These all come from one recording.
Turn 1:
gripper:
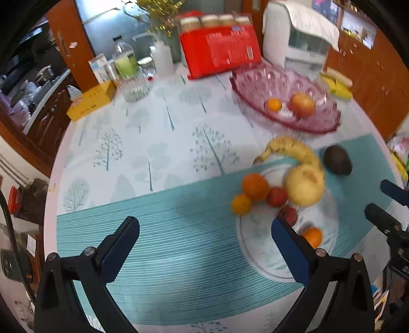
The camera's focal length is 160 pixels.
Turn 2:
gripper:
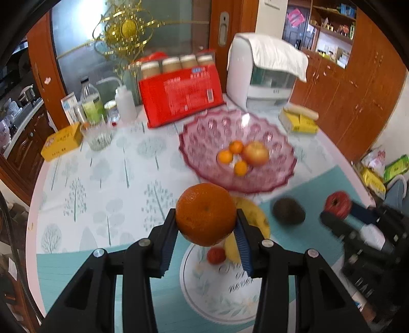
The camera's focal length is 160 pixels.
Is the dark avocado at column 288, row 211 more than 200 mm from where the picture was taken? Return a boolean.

true

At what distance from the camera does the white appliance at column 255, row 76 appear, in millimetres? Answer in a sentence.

In camera coordinates, the white appliance at column 255, row 76 has a depth of 421 mm.

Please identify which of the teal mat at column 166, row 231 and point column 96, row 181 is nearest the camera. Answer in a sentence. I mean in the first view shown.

Of the teal mat at column 166, row 231 and point column 96, row 181, the one in front from the camera's view is the teal mat at column 166, row 231.

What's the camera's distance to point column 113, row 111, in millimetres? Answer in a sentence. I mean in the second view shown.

Point column 113, row 111 appears at a camera distance of 463 mm.

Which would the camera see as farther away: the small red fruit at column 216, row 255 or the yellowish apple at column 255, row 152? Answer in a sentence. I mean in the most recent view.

Checking the small red fruit at column 216, row 255 against the yellowish apple at column 255, row 152, the farther from the camera turns out to be the yellowish apple.

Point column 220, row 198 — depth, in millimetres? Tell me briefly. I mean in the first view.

The scene depth at point column 220, row 198 is 250 mm.

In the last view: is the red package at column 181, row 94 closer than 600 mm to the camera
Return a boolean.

true

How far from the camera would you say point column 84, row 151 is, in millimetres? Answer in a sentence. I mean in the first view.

The range from the camera to point column 84, row 151 is 327 mm.

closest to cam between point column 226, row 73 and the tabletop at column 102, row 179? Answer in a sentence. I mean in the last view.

Between point column 226, row 73 and the tabletop at column 102, row 179, the one closer to the camera is the tabletop at column 102, row 179.

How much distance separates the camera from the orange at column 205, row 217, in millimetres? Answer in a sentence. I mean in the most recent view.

The camera's distance to the orange at column 205, row 217 comes out to 96 mm.

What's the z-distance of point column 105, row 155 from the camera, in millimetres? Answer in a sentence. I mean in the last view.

The estimated depth of point column 105, row 155 from the camera is 394 mm.

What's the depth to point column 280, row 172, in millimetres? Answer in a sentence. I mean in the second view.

Along the camera's viewing axis, point column 280, row 172 is 316 mm out.

